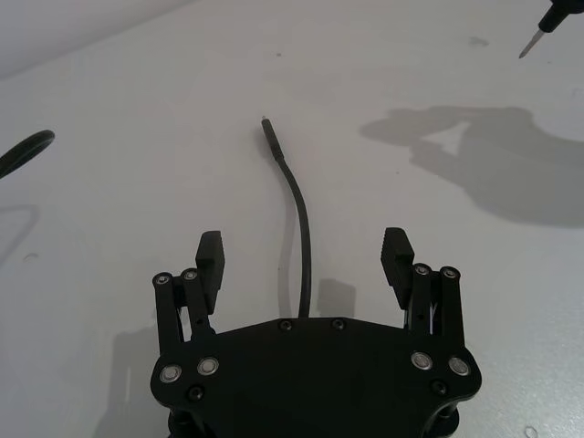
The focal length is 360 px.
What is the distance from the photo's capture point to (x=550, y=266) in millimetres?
210

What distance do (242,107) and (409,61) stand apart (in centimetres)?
17.1

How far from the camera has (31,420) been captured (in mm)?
192

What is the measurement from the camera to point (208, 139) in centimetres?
30.0

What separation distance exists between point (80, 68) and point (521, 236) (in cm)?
43.8

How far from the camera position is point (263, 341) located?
0.113m

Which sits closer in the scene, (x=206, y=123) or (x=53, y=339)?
(x=53, y=339)

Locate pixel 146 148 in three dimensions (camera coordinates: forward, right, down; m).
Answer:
(0.298, -0.120, -0.060)

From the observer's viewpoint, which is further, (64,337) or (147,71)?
(147,71)

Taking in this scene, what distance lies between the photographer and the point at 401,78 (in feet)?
1.094

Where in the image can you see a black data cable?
(303, 237)

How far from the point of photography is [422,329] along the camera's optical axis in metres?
0.132

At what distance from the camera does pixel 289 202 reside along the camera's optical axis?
256 mm

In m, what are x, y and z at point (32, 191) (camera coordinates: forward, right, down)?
(0.279, -0.203, -0.023)

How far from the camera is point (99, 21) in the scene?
440mm

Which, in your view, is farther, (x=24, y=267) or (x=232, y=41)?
(x=232, y=41)

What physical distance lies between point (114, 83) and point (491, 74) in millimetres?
363

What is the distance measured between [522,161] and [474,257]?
9.8 cm
